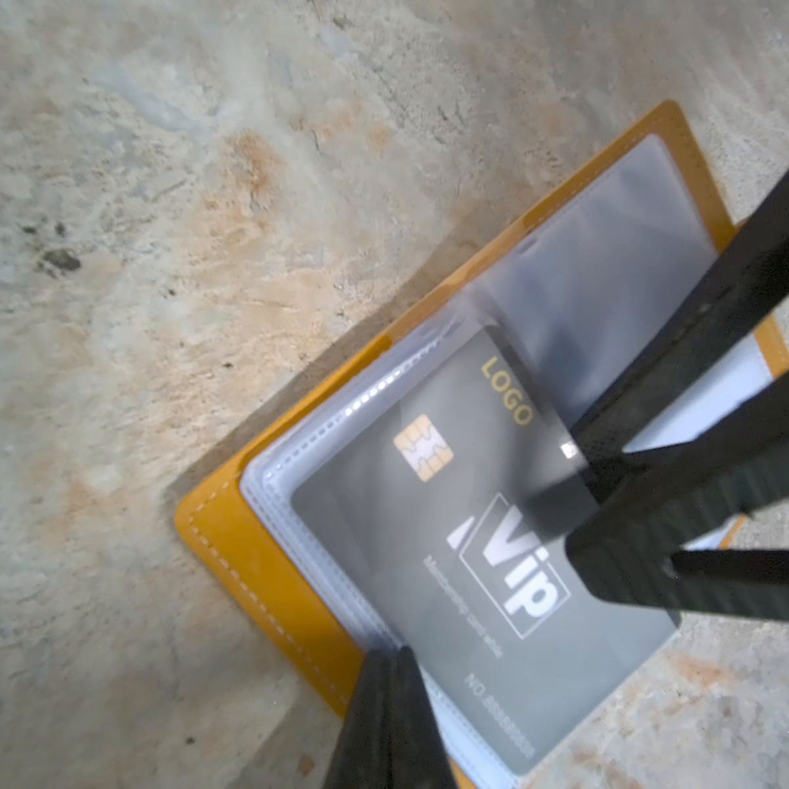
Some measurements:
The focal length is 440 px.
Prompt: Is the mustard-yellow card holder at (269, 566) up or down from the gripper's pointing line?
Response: Up.

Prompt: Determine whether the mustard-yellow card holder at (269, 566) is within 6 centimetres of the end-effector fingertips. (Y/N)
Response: Y.

